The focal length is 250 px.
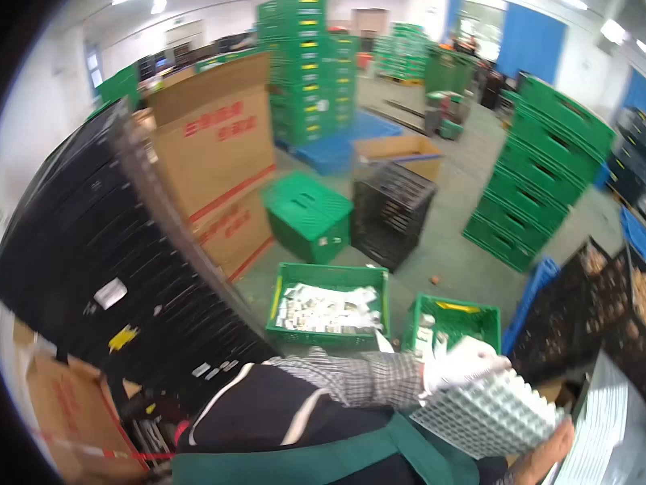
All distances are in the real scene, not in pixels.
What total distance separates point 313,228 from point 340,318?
20.22 inches

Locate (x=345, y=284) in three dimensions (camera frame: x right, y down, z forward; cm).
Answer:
(12.9, 24.2, 141.7)

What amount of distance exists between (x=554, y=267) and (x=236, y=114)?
1.998 m

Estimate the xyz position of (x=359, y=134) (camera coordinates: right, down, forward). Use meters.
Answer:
(0.333, -1.055, 2.243)

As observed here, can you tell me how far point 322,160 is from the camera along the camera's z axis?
82.59 inches

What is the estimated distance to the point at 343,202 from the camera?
1547 mm

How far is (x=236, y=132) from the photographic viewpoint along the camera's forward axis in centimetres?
94.1

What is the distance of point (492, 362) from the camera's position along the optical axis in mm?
250

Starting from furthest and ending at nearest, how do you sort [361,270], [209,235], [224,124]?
[361,270]
[209,235]
[224,124]

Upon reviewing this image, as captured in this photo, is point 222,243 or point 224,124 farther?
point 222,243

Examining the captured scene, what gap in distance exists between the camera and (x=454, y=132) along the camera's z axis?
2.143 m

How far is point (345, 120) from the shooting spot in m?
2.308

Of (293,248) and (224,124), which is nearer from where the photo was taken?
(224,124)

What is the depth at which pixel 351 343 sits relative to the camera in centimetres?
118.0

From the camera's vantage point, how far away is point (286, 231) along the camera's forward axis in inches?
60.06

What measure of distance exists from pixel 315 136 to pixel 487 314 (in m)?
2.076

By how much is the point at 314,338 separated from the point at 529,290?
4.787ft

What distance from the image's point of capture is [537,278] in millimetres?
1218

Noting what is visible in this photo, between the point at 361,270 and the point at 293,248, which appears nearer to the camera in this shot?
the point at 361,270

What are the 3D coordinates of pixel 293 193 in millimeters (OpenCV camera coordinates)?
(-199, -323, 1619)

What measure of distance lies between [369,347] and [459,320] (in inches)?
17.41

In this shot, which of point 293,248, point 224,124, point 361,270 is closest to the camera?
point 224,124

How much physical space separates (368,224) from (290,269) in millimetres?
537
